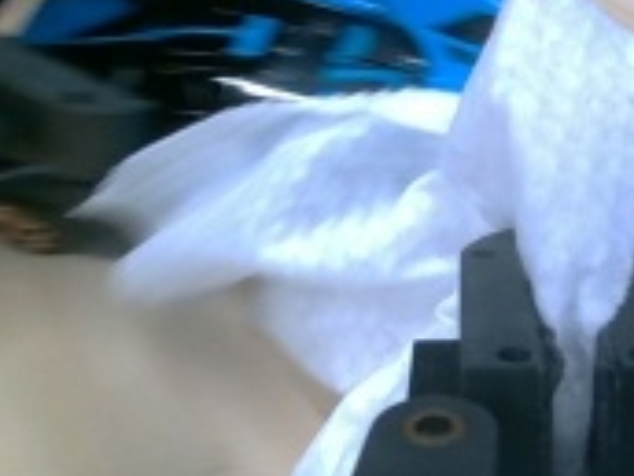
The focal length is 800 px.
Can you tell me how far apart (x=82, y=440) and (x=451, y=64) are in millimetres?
101

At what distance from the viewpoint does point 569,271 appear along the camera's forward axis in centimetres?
7.7

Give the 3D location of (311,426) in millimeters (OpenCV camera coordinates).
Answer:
(0, 34, 146)

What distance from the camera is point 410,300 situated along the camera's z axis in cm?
10.9

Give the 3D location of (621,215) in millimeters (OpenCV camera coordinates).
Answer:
(32, -2, 80)

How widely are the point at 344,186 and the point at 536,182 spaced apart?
0.038m

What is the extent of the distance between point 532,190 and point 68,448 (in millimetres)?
114

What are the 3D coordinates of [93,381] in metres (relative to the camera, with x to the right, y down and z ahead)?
(-0.043, 0.029, 0.171)

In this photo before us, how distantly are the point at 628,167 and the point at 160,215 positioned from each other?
9.6 centimetres

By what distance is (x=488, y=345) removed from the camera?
67mm

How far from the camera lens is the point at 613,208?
8.1 cm

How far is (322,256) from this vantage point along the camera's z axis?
4.63 inches

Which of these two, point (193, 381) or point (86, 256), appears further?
point (86, 256)

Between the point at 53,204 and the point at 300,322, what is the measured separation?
68mm

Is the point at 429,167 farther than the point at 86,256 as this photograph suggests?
No

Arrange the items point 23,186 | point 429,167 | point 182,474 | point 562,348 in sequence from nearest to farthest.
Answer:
1. point 562,348
2. point 429,167
3. point 182,474
4. point 23,186

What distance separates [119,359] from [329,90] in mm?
69

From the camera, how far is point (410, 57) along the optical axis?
0.159 m

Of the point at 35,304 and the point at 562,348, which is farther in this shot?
the point at 35,304

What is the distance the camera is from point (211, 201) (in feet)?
0.477

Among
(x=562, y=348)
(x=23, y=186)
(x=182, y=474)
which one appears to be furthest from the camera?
(x=23, y=186)

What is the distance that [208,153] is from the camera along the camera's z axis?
0.147m

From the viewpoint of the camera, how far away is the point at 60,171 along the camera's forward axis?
15.9cm
